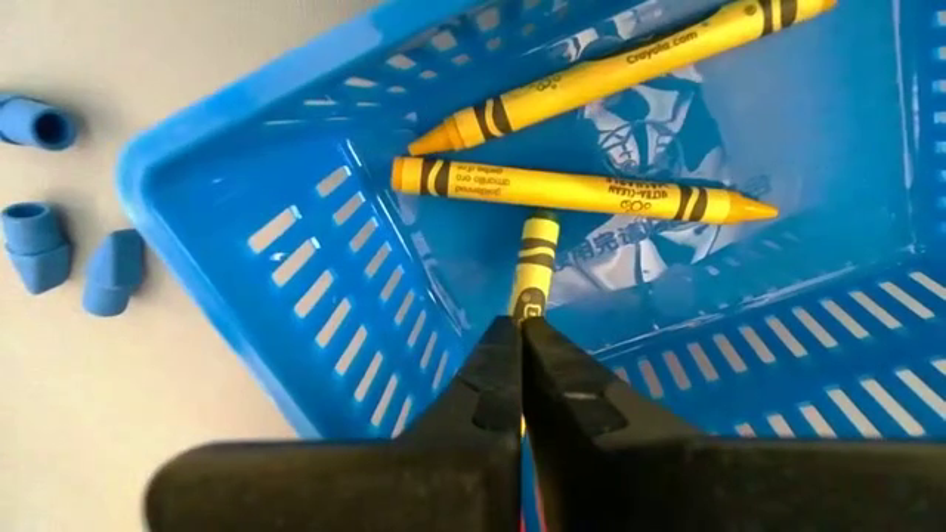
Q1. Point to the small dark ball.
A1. not in frame

Q2. Find a blue basket. Give the pixel, then the depth in centimeters.
A2. column 268, row 281, 8 centimetres

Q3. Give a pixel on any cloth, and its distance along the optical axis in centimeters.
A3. not visible

